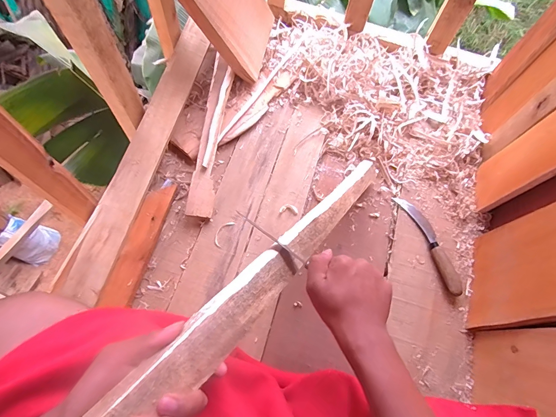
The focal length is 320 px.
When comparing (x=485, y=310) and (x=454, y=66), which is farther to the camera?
(x=454, y=66)

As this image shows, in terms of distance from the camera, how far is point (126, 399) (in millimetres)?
261

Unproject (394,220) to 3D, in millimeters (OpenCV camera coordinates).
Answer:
(230, 24, 637)

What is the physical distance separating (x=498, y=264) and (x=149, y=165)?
62.8cm

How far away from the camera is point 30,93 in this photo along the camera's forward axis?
0.679m

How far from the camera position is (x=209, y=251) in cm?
59.3

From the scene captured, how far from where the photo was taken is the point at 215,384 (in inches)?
16.02

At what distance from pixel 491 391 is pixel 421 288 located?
17.5 centimetres

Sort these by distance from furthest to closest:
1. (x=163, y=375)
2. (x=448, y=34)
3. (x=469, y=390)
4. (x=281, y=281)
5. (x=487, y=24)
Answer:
(x=487, y=24)
(x=448, y=34)
(x=469, y=390)
(x=281, y=281)
(x=163, y=375)

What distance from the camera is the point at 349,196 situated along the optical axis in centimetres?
56.3

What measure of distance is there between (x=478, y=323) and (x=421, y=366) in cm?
12.1

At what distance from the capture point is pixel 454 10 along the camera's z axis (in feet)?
2.239

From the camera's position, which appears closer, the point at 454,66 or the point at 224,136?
the point at 224,136

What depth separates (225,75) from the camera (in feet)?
2.223

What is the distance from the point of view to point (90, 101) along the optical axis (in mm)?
850

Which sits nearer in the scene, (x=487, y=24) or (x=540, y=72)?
(x=540, y=72)

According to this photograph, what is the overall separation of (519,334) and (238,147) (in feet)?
1.885

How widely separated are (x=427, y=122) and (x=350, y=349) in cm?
57.3

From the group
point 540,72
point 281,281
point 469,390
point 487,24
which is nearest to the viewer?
point 281,281

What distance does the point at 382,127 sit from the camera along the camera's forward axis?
0.694m

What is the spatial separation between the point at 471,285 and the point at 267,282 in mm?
420

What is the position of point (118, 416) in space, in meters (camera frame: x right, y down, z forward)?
(-0.126, 0.165, 0.254)

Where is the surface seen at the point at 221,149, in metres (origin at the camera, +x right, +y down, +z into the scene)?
(-0.119, -0.123, 0.670)
